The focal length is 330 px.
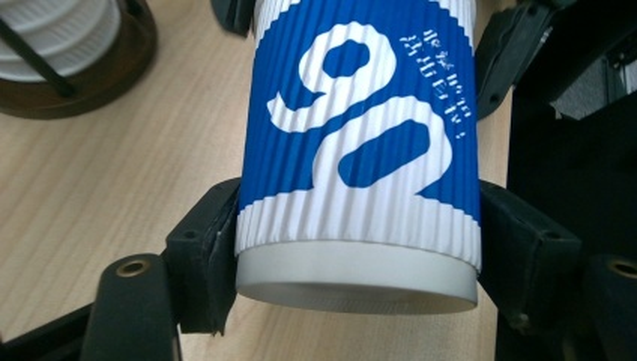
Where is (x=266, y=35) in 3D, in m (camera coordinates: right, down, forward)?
(-0.012, -0.034, 0.076)

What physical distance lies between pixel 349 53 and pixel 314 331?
0.441ft

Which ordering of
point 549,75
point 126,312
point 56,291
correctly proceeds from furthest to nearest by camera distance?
1. point 549,75
2. point 56,291
3. point 126,312

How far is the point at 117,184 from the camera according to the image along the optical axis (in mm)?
169

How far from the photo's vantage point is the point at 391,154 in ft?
0.199

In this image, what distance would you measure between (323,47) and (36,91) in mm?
182

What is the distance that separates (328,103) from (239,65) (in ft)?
0.528

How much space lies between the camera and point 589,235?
187mm

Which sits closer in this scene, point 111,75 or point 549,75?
point 111,75

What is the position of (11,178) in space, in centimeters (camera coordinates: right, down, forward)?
(-15.5, -0.1, 16.3)

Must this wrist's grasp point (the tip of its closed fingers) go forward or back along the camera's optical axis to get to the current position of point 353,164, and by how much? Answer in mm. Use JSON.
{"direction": "back", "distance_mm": 54}

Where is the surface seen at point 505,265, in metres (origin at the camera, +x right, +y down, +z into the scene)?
(0.042, 0.019, 0.072)

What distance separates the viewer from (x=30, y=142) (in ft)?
0.559

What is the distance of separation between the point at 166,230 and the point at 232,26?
0.107 metres

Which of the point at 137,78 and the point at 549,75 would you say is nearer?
the point at 137,78

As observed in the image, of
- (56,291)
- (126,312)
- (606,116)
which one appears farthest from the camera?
(606,116)

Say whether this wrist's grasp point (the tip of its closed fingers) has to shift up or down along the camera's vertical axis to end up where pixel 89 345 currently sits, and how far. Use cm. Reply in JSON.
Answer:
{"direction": "down", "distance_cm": 1.7}

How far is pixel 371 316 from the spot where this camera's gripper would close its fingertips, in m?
0.079

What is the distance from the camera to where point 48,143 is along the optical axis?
171 mm

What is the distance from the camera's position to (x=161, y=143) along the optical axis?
17.9 centimetres

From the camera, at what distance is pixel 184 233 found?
6.7 cm

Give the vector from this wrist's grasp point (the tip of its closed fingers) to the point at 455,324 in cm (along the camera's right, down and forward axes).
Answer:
(6.0, 6.6, 5.2)

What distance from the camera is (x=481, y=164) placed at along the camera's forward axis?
7.88 inches

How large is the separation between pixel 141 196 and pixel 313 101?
0.461 feet

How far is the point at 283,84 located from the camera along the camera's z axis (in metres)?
0.066

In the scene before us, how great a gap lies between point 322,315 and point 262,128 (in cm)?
11.9

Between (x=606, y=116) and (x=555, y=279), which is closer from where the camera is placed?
(x=555, y=279)
